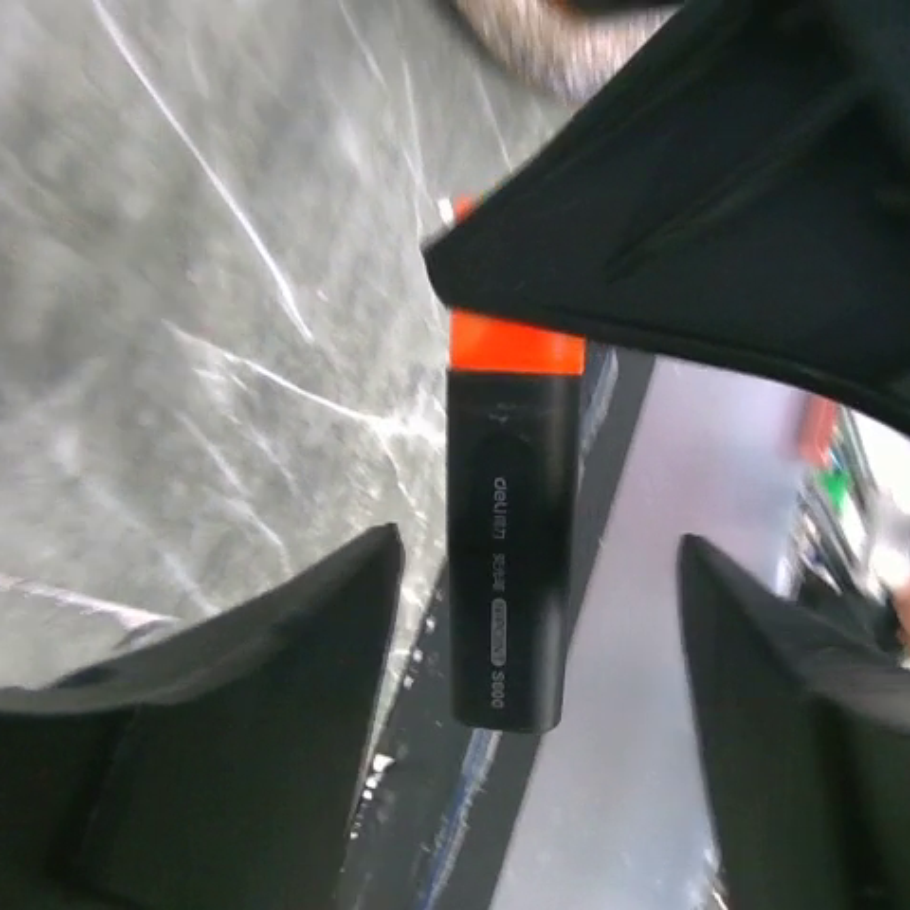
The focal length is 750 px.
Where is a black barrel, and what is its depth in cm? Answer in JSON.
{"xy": [503, 550], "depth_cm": 14.4}
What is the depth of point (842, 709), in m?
0.065
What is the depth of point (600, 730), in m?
0.454
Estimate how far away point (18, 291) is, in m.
0.174
